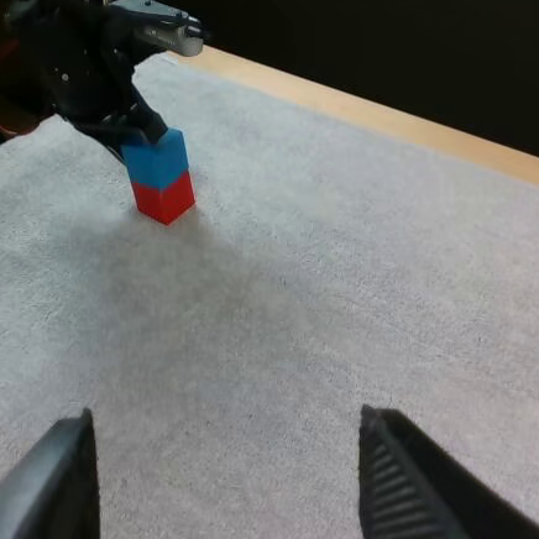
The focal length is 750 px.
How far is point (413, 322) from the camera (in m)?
0.548
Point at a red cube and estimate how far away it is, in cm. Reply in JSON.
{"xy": [163, 197], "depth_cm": 65.7}
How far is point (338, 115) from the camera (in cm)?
76.7
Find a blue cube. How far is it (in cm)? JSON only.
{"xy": [156, 160], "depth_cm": 62.9}
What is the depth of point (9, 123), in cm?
238.9
